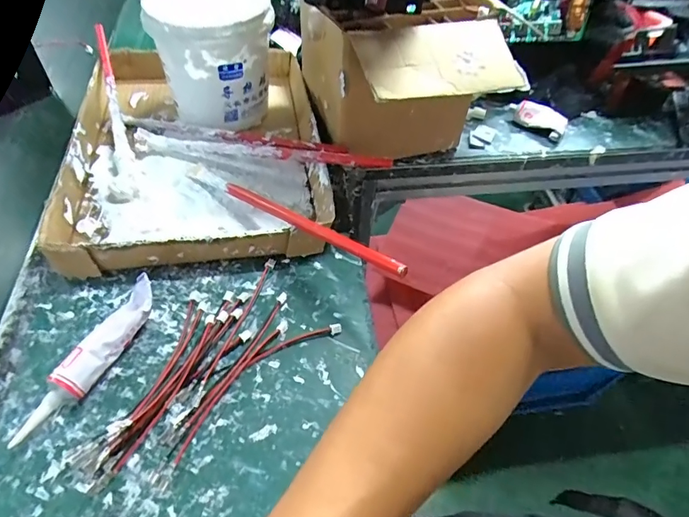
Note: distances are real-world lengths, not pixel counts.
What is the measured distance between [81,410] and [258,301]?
14.3cm

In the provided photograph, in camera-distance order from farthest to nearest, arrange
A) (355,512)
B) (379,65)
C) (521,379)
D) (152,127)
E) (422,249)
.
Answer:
(422,249) → (152,127) → (379,65) → (521,379) → (355,512)

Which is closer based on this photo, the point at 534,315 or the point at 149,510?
the point at 534,315

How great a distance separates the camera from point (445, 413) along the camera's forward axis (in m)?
0.217

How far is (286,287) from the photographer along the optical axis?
377 mm

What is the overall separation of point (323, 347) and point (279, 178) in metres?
0.197

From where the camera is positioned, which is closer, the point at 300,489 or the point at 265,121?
the point at 300,489

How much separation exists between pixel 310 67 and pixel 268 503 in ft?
1.429

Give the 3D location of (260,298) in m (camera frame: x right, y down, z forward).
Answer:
(-0.069, 0.033, 0.369)

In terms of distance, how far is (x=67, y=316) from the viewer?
1.147 ft

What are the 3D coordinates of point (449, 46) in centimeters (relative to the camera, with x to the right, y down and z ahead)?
(8.5, -17.2, 36.3)

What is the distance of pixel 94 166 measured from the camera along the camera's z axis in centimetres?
45.6

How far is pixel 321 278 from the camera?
385 millimetres

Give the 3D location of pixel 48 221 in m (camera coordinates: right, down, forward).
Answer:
(-0.244, -0.030, 0.369)

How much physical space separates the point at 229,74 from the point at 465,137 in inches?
10.52

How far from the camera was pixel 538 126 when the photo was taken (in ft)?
1.693

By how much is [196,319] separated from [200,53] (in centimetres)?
25.6

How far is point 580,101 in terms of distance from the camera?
0.568 m

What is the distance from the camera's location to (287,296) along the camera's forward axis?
14.59 inches

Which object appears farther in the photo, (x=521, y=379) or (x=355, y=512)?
(x=521, y=379)

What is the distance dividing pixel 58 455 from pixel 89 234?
0.622 feet

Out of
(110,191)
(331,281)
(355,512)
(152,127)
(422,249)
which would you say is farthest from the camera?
(422,249)

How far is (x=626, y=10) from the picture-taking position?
1.737 ft
